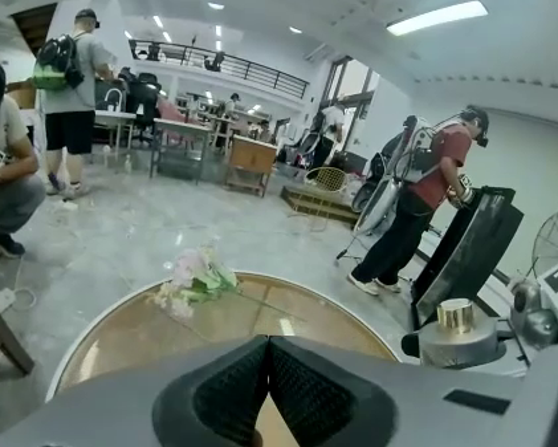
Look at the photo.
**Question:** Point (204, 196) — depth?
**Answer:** 7.2 feet

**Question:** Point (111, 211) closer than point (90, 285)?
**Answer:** no

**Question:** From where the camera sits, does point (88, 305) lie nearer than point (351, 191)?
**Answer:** yes

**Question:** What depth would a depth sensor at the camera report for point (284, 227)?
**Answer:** 6.8 feet

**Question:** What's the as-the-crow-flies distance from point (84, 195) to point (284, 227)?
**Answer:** 6.5 feet

